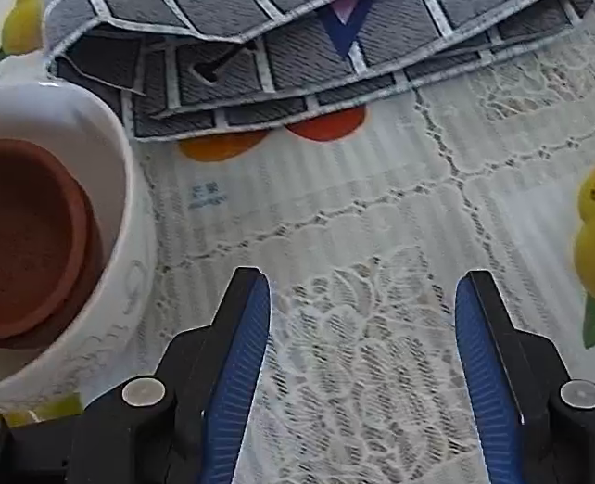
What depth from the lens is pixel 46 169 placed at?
18.3 centimetres

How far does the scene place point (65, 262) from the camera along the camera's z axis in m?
0.185

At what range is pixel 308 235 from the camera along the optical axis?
0.708ft

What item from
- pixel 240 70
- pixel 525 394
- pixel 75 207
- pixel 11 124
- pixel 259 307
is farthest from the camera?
pixel 240 70

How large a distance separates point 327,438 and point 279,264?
0.066 m

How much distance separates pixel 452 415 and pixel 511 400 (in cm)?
10.5

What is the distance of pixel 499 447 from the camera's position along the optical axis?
82mm

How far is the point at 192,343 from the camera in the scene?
0.097m

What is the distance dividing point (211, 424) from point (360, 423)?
110mm

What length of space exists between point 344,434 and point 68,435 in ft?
0.380

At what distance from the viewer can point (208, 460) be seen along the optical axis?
0.078 metres

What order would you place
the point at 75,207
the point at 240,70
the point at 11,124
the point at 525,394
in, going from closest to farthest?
the point at 525,394 < the point at 75,207 < the point at 11,124 < the point at 240,70

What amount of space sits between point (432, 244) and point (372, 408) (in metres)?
0.064

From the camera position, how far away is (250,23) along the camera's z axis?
0.227 meters

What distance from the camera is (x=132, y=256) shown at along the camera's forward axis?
16.3 centimetres

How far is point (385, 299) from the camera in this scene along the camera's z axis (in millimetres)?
200

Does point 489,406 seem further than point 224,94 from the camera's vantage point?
No

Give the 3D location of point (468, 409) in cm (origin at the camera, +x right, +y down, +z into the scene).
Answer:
(5.4, 5.7, 17.7)

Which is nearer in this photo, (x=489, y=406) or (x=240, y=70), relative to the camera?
(x=489, y=406)

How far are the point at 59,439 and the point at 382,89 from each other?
19.3 centimetres

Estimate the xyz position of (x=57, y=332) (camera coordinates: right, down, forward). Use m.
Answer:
(-0.077, 0.031, 0.171)

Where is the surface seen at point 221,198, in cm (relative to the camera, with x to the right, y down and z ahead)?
(-3.0, -1.7, 22.9)
